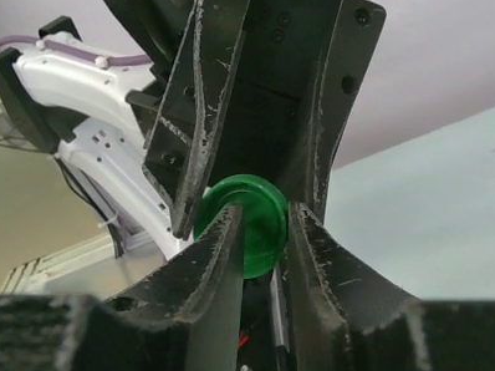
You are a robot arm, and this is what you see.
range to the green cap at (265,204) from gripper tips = 4 mm
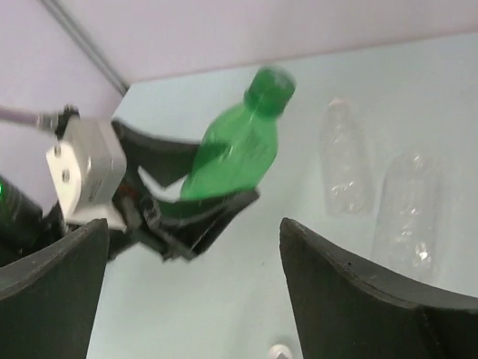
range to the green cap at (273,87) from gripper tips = 137 mm
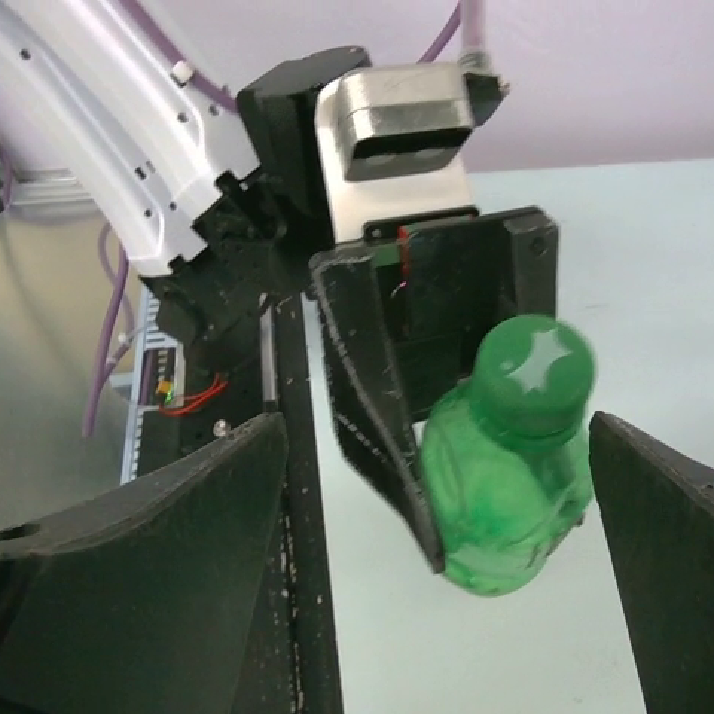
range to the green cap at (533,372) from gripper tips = 29 mm
